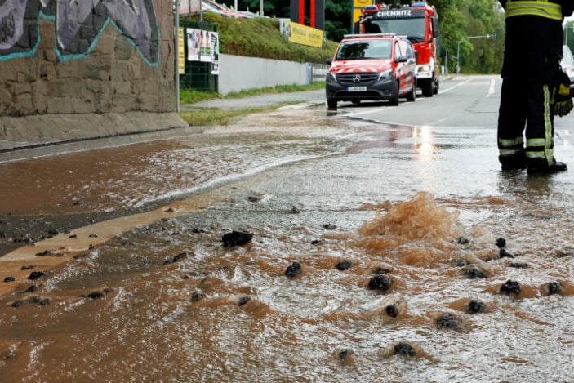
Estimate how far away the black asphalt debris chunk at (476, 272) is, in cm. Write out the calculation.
Opposite edges: (461, 273), (487, 271)
True size: about 12.1 cm
Size in pixels = sqrt((487 - 461)^2 + (273 - 271)^2) = 26 px
Focal length: about 840 px
Depth = focal length * true size / size in pixels = 840 * 12.1 / 26 = 390.9 cm
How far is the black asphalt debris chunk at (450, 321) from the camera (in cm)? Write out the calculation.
Opposite edges: (435, 320), (461, 322)
True size: about 10.3 cm
Size in pixels = sqrt((461 - 435)^2 + (322 - 320)^2) = 26 px
Depth = focal length * true size / size in pixels = 840 * 10.3 / 26 = 332.8 cm
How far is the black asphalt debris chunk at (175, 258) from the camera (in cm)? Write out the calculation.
Opposite edges: (164, 264), (187, 253)
True size: about 13.3 cm
Size in pixels = sqrt((187 - 164)^2 + (264 - 253)^2) = 25 px
Depth = focal length * true size / size in pixels = 840 * 13.3 / 25 = 446.9 cm
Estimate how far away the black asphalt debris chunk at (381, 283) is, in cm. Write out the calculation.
Opposite edges: (367, 283), (392, 283)
True size: about 11.2 cm
Size in pixels = 392 - 367 = 25 px
Depth = focal length * true size / size in pixels = 840 * 11.2 / 25 = 376.3 cm
